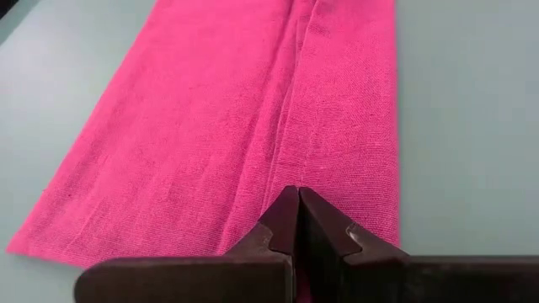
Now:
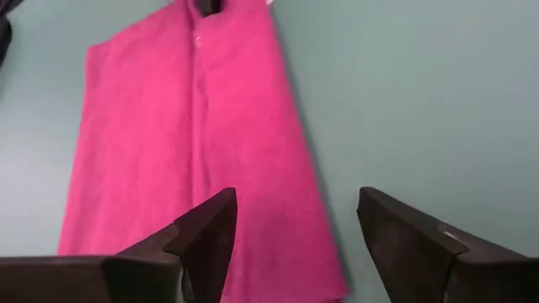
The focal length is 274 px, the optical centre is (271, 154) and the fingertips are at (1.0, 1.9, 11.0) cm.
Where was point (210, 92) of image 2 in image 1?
[303, 59]
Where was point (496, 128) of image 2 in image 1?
out of view
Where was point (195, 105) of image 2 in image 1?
[277, 68]
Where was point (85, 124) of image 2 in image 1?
[143, 37]
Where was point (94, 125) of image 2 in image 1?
[153, 43]
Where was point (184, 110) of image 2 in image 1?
[263, 69]
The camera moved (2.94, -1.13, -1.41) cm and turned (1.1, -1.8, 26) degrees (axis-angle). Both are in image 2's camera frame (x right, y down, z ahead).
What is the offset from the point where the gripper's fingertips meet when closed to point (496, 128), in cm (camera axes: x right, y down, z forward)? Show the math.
Same point in image 1: out of view, so can't triangulate
Estimated depth ≈ 9.9 cm
Right of the camera = (x - centre x) * depth / focal length = (496 - 271) * 9.9 / 274 = 8.1 cm
Down from the camera = (y - centre y) * depth / focal length = (128 - 154) * 9.9 / 274 = -0.9 cm
Offset = (right, down, depth) - fingertips = (8.1, -0.9, 9.9) - (1.0, 1.9, 11.0) = (7.1, -2.8, -1.1) cm
Between the fingers? no
